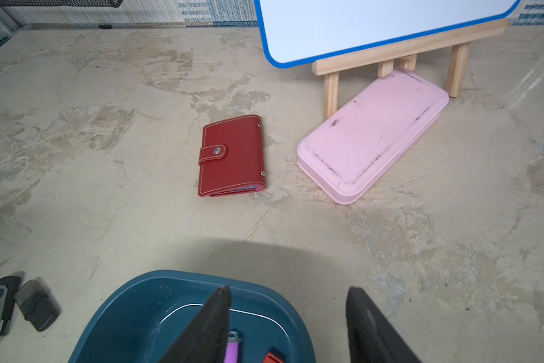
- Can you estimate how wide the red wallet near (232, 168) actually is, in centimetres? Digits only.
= 8.1
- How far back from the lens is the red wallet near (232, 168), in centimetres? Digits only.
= 27.8
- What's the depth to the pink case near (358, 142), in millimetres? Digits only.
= 265
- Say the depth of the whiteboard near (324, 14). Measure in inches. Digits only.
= 9.4
